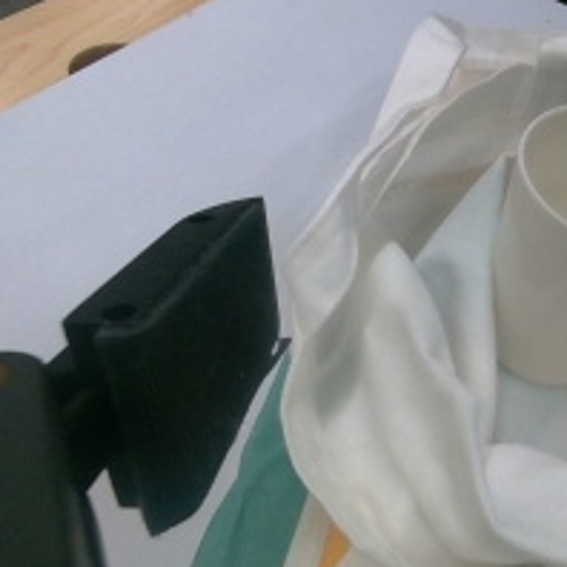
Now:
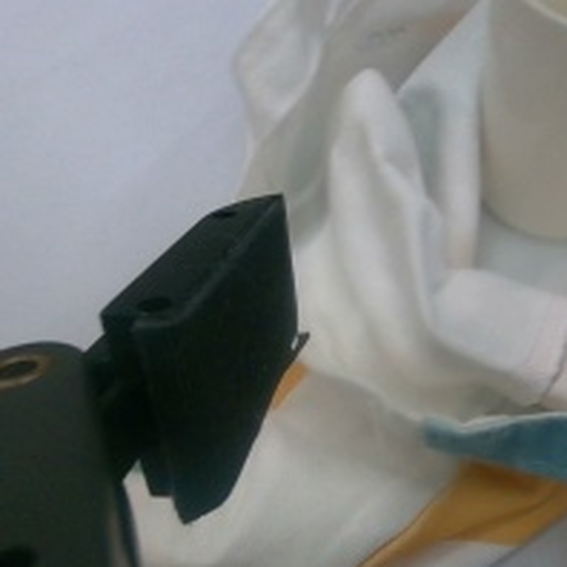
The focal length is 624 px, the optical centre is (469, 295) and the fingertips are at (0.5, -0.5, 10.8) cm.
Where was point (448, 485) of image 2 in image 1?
out of view
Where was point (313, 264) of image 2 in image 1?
[349, 431]
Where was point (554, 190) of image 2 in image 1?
[561, 350]
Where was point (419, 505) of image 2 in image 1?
out of view
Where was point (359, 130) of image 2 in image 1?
[395, 315]
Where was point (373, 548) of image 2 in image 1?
out of view
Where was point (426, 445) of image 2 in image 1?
out of view
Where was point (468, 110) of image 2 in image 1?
[483, 282]
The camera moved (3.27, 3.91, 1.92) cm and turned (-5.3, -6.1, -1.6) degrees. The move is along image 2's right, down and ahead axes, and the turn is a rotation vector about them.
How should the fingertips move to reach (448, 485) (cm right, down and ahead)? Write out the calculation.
Match in image 1: out of view, so can't triangulate
Estimated depth ≈ 17.7 cm
Right of the camera = (x − centre x) × depth / focal length = (448 − 469) × 17.7 / 624 = -0.6 cm
Down from the camera = (y − centre y) × depth / focal length = (485 − 295) × 17.7 / 624 = 5.4 cm
From the fingertips = (right, down, depth) − fingertips = (-0.6, 5.4, 17.7) − (0.5, -0.5, 10.8) = (-1.1, 5.9, 6.9) cm
If I closed now, would that point be between the fingertips? no
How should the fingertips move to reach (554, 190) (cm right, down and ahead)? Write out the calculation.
Match in image 1: (561, 350)
Lens distortion: small
With the camera's turn undone = (561, 350) rotated by (5.3, 6.1, 1.6) degrees = (629, 296)
Parallax in y = 296 − 190 = 106 px
Pixels from centre = 296 − 295 = 1 px
Depth = (focal length × move down − pixels from centre × move ahead) / parallax = (624 × 3.91 − 1 × 1.92) / 106 = (2439.84 − 1.92) / 106 = 2437.92 / 106 = 23.0 cm
Right of the camera = (x − centre x) × depth / focal length = (554 − 469) × 23.0 / 624 = 3.1 cm
Down from the camera = (y − centre y) × depth / focal length = (190 − 295) × 23.0 / 624 = -3.9 cm
From the fingertips = (right, down, depth) − fingertips = (3.1, -3.9, 23.0) − (0.5, -0.5, 10.8) = (2.6, -3.4, 12.2) cm
If I closed now, would that point be between the fingertips? no
